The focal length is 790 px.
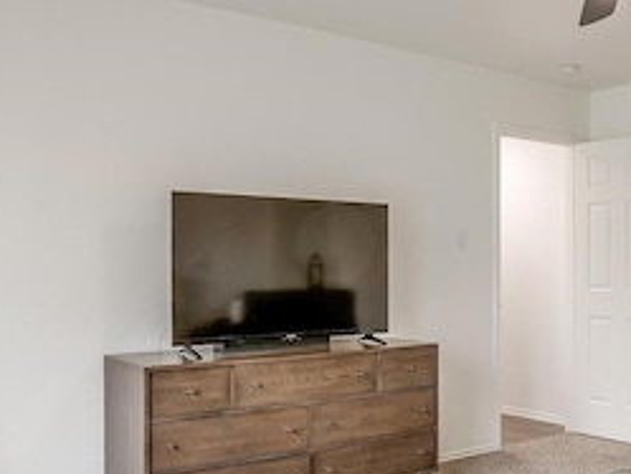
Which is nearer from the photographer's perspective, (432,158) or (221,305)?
(221,305)

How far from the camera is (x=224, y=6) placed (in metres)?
4.28

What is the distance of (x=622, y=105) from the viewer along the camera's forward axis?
5578 mm

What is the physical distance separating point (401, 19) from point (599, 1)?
157 cm

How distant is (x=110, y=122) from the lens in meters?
4.04

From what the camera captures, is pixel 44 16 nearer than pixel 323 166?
Yes

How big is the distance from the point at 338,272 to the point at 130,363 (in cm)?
120

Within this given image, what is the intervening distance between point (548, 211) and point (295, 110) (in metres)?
2.73

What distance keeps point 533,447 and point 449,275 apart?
139 cm

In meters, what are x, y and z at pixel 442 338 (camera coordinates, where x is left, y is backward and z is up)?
(-0.83, -5.02, -0.66)

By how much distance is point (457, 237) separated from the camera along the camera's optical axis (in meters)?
5.09

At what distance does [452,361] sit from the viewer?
199 inches

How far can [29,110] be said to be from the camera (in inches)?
152

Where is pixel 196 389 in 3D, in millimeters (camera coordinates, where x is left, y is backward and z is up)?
(500, -3563, -670)

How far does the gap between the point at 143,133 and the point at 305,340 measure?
1322mm

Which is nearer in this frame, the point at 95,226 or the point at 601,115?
the point at 95,226

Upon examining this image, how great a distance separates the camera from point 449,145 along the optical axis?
508cm

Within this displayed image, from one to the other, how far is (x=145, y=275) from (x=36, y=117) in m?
0.87

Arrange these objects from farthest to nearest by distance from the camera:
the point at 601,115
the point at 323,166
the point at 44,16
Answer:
the point at 601,115, the point at 323,166, the point at 44,16

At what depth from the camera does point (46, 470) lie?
151 inches

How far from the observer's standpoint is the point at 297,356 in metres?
3.87

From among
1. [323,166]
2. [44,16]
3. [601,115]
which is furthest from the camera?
[601,115]

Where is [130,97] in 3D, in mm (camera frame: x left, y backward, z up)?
(867, -4093, 670)
